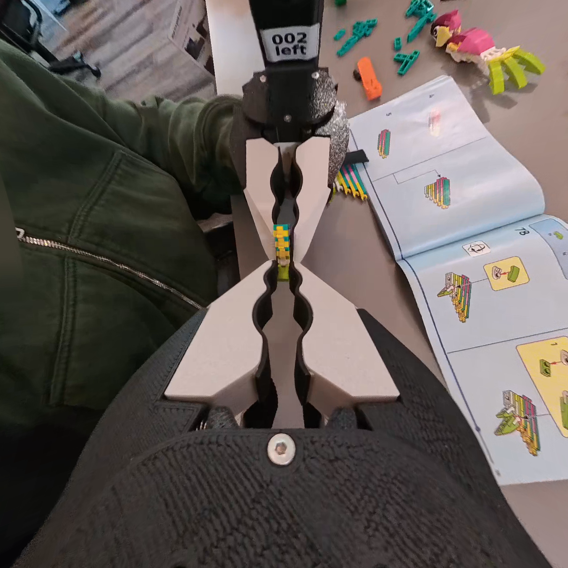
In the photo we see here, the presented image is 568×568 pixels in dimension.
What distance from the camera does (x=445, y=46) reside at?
0.285m

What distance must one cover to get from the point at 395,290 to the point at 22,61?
0.437m

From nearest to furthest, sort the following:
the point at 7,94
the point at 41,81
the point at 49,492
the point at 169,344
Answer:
the point at 169,344 < the point at 49,492 < the point at 7,94 < the point at 41,81

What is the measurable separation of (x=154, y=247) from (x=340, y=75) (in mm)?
338

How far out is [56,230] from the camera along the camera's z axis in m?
0.214

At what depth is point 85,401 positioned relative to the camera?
203 millimetres

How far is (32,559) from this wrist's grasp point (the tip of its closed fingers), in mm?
135

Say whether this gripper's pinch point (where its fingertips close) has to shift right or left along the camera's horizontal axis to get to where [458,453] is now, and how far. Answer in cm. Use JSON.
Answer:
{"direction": "right", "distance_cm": 3.9}

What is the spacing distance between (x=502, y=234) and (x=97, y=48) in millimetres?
3669

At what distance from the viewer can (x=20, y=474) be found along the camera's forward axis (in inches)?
6.84

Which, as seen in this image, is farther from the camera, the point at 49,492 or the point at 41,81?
the point at 41,81

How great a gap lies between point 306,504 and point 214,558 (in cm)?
1.6

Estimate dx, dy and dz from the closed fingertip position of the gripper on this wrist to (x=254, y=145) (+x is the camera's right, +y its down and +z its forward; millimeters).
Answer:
(-22, -92, 27)

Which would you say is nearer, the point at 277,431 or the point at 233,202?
the point at 277,431

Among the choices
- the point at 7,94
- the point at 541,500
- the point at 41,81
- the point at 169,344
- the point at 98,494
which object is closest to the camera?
the point at 98,494

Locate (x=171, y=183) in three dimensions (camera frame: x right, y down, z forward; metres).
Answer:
(-0.153, -0.136, 0.323)

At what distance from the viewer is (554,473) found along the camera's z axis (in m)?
0.170

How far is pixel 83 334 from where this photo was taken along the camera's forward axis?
0.204 metres

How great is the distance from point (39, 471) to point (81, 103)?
1.213 ft

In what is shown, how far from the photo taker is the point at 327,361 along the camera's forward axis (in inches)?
2.91

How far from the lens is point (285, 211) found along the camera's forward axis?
0.321 m

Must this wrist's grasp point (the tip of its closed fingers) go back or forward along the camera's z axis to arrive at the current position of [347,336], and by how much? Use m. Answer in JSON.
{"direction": "back", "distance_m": 0.070}

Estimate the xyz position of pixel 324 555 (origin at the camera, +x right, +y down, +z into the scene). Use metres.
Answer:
(0.006, 0.043, 0.038)

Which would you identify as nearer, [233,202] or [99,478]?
[99,478]

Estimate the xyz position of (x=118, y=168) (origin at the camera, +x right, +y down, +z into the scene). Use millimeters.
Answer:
(-192, -134, 278)

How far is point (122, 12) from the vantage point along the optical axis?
2.334m

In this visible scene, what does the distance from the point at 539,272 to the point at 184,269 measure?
35.4 centimetres
